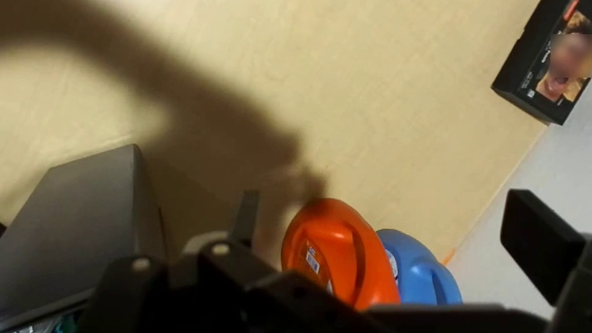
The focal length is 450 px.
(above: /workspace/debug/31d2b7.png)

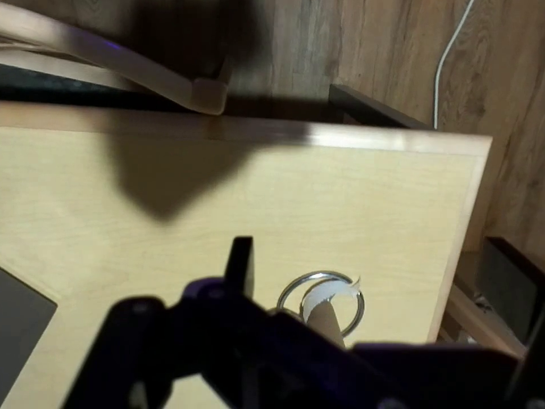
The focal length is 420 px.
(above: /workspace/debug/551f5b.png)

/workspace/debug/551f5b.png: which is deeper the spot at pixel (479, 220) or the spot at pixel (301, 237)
the spot at pixel (479, 220)

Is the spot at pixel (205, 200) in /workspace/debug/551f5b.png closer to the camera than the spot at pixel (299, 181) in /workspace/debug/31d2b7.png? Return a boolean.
true

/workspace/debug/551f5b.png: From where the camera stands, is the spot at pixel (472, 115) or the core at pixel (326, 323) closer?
the core at pixel (326, 323)

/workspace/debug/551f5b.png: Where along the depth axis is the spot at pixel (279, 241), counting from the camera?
about 59.5 centimeters

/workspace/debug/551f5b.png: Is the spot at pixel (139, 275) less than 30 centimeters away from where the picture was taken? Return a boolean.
false

